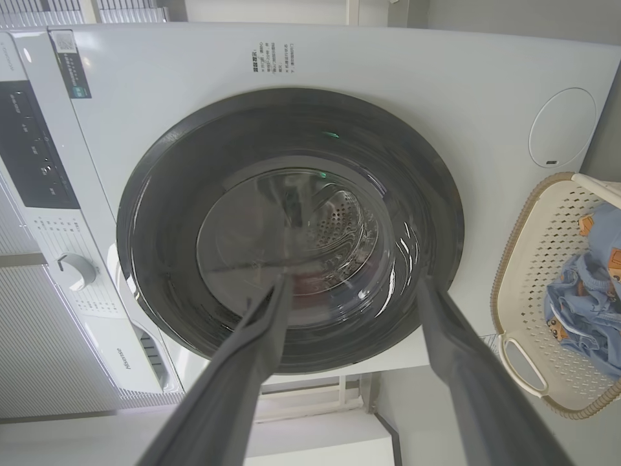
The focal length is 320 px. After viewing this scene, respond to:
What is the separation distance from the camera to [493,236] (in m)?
0.473

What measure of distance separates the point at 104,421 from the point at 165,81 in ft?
6.309

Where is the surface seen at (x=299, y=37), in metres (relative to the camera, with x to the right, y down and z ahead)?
(-0.011, -0.207, 0.336)

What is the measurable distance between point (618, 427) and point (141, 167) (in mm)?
713

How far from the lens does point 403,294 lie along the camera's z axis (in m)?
0.484

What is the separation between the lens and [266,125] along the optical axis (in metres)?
0.341

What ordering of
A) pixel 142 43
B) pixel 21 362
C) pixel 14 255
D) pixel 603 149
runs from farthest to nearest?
pixel 21 362 → pixel 14 255 → pixel 603 149 → pixel 142 43

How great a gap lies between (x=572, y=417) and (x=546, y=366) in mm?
82

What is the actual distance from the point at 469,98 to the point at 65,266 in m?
0.566

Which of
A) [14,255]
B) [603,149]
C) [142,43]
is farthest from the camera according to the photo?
[14,255]

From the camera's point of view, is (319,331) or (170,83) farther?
(319,331)

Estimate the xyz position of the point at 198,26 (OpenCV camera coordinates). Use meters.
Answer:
(-0.113, -0.209, 0.329)

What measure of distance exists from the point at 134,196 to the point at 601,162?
2.040 ft

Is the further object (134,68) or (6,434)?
(6,434)

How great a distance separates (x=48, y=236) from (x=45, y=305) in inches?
47.43

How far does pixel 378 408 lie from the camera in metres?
1.636

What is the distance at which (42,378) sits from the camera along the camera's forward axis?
154.9cm

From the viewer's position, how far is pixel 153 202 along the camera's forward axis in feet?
1.248

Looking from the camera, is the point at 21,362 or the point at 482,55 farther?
the point at 21,362

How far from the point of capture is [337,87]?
0.362 meters

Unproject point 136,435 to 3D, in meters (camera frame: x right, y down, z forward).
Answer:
(-0.840, 0.984, 1.591)

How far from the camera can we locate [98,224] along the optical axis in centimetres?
43.1

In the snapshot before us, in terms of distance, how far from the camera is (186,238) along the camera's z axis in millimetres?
430
